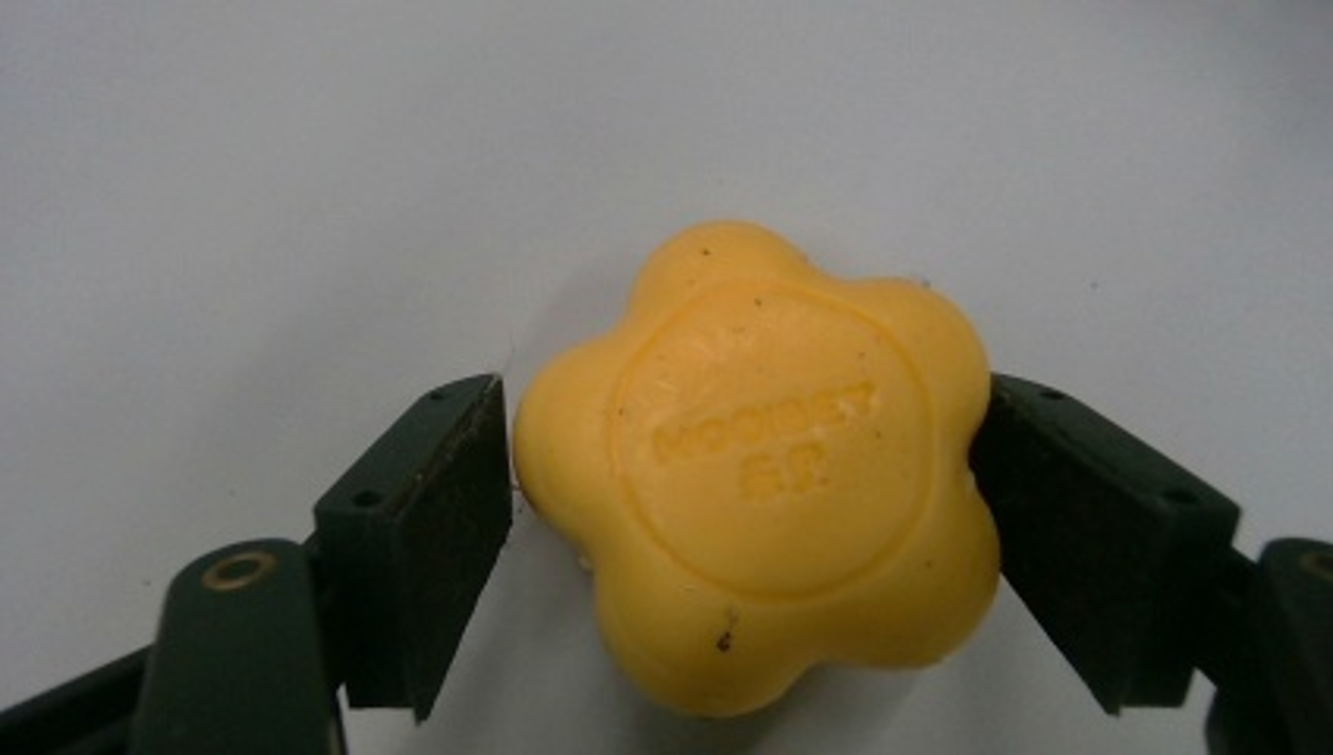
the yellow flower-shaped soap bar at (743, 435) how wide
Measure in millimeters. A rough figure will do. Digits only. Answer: 50
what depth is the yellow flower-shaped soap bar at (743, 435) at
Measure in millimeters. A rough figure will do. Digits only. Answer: 80
